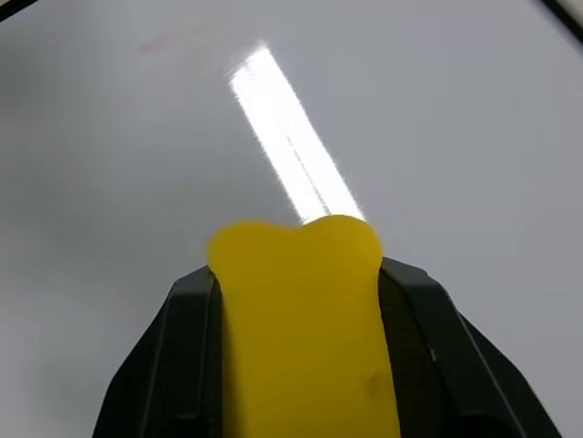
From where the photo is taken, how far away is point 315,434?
0.078 metres

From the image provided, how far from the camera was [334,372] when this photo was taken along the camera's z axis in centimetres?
8.4

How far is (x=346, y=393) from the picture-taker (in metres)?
0.082

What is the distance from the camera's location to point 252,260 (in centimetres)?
9.1

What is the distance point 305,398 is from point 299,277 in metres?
0.021

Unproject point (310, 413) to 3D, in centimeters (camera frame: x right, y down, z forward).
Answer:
(0.3, 3.2, 8.0)

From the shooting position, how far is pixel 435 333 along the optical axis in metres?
0.072

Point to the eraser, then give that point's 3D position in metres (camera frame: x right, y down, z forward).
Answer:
(305, 360), at (0.002, 0.024, 0.084)

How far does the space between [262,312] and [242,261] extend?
0.034 feet

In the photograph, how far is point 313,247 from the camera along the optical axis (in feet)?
0.305

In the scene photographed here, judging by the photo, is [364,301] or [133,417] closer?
[133,417]

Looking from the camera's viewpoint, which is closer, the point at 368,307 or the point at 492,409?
the point at 492,409

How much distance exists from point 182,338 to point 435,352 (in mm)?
36

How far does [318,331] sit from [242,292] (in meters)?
0.015

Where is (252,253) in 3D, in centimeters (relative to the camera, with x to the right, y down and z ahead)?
(-0.7, 0.7, 9.2)

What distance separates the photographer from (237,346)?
84 mm

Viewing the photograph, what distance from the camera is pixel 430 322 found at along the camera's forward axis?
0.243 ft
